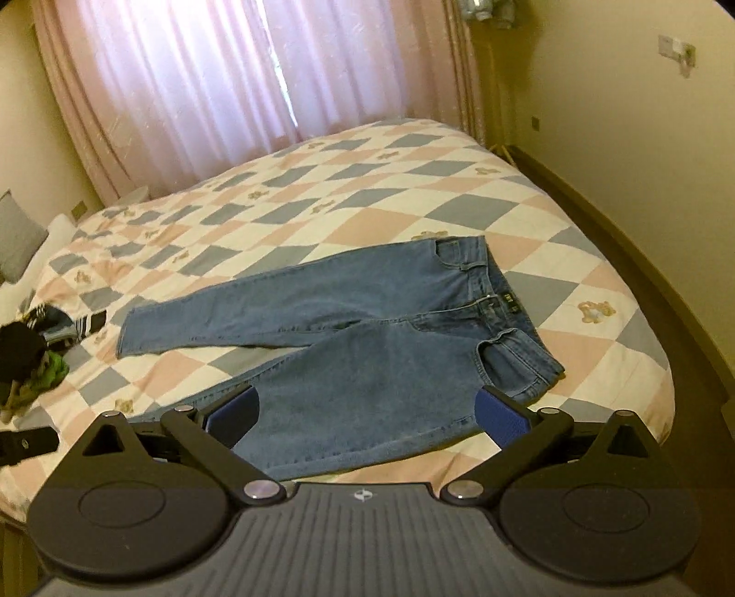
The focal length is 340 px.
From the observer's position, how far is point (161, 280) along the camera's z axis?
2.969 ft

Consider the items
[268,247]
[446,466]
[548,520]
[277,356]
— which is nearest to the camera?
[548,520]

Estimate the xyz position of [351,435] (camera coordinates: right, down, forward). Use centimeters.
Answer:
(-1.7, 16.9, 46.5)

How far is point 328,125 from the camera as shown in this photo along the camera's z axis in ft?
5.925

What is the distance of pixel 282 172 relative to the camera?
1.201 metres

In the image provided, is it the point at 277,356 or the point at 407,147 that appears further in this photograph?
the point at 407,147

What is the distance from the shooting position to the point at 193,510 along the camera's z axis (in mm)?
48

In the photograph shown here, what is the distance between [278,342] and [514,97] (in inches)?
86.64

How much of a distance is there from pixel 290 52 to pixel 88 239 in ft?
4.623

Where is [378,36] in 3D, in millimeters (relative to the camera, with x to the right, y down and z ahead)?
(83, -1541, 1459)

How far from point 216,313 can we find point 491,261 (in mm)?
591

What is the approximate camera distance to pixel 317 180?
1.083 m

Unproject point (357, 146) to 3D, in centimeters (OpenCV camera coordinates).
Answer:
(-2.5, -63.9, 120.6)

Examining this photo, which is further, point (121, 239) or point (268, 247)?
point (121, 239)

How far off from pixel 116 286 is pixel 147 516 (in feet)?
4.110

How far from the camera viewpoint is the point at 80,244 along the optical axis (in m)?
1.046

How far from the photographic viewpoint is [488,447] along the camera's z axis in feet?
1.343

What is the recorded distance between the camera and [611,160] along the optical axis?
1.212 metres

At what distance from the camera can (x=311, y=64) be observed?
1.534 m

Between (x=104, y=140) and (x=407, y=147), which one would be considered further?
(x=104, y=140)

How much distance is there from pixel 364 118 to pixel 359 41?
493 millimetres

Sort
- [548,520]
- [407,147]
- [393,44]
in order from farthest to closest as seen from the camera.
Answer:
[393,44], [407,147], [548,520]

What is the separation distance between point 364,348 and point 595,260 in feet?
1.651
